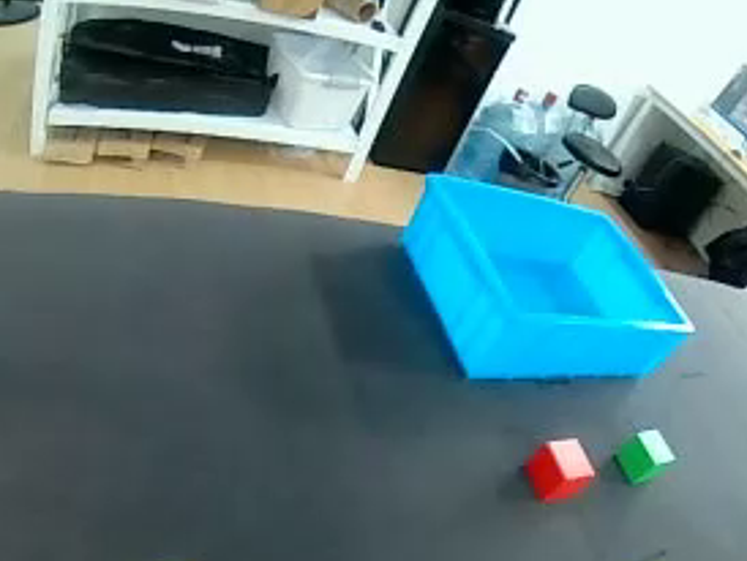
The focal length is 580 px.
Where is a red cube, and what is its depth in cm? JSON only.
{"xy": [560, 469], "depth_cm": 35.5}
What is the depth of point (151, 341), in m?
0.314
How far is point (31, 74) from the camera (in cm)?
167.6
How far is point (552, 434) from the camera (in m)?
0.413
